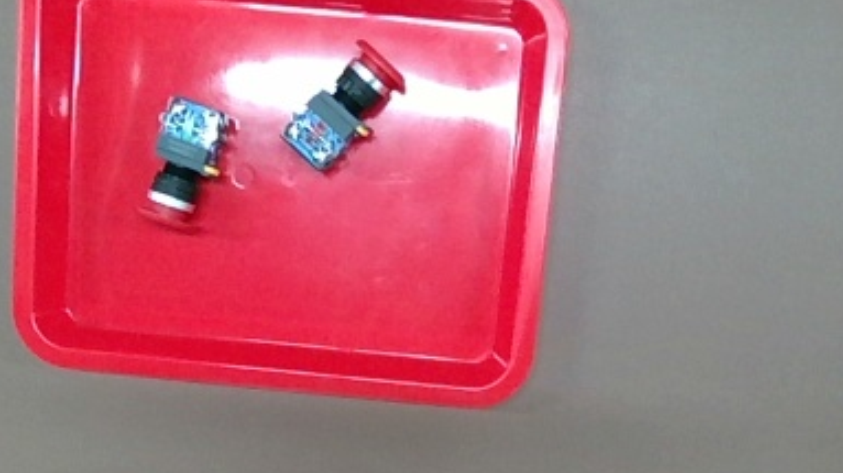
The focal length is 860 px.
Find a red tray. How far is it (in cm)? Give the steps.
Pixel: (357, 256)
Opposite edges: (17, 148), (552, 195)
Size in pixels = √((552 - 17)² + (195 - 148)²) = 537 px
Physical size ≈ 33.2 cm
Depth = focal length × physical size / size in pixels = 860 × 33.2 / 537 = 53.2 cm
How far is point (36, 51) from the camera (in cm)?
51.9
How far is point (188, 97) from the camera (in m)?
0.546
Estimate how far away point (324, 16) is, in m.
0.536
